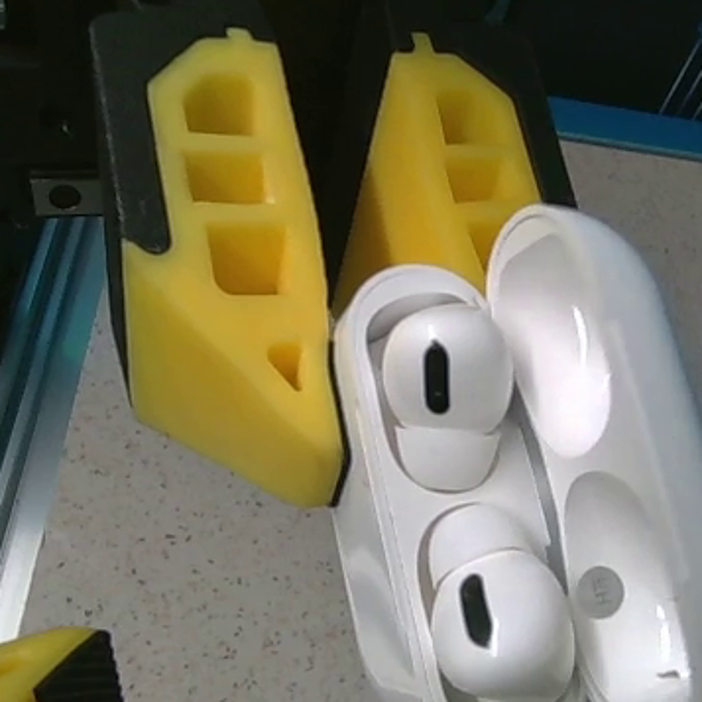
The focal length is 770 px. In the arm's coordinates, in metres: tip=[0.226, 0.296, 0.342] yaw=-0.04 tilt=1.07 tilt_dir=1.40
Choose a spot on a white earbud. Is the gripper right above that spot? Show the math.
White earbud: pixel (449, 358)
Where the gripper would land: (403, 667)
Gap right in the picture ≈ -0.001 m
Gap up in the picture ≈ 0.026 m
Picture right, in the arm's axes = (cos(yaw), sin(yaw)) = (cos(-0.04), sin(-0.04)) = (0.999, -0.040)
Picture up, in the arm's axes = (-sin(yaw), cos(yaw)) = (0.040, 0.999)
Move = gap right × picture right + gap up × picture up = -0.001 × (0.999, -0.040) + 0.026 × (0.040, 0.999) = (0.000, 0.026) m
Goal = tip + move = (0.226, 0.296) + (0.000, 0.026) = (0.226, 0.322) m
Length of the move = √(0.000² + 0.026²) = 0.026 m
Lined up (within 0.02 m)? 0.026 ≥ 0.02, so no
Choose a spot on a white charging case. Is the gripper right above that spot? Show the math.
White charging case: pixel (606, 463)
Where the gripper would land: (403, 667)
Gap right in the picture ≈ 0.016 m
Gap up in the picture ≈ 0.015 m
Picture right, in the arm's axes = (cos(yaw), sin(yaw)) = (cos(-0.04), sin(-0.04)) = (0.999, -0.040)
Picture up, in the arm's axes = (-sin(yaw), cos(yaw)) = (0.040, 0.999)
Move = gap right × picture right + gap up × picture up = 0.016 × (0.999, -0.040) + 0.015 × (0.040, 0.999) = (0.017, 0.014) m
Goal = tip + move = (0.226, 0.296) + (0.017, 0.014) = (0.243, 0.310) m
Length of the move = √(0.017² + 0.014²) = 0.022 m
Lined up (within 0.02 m)? 0.022 ≥ 0.02, so no
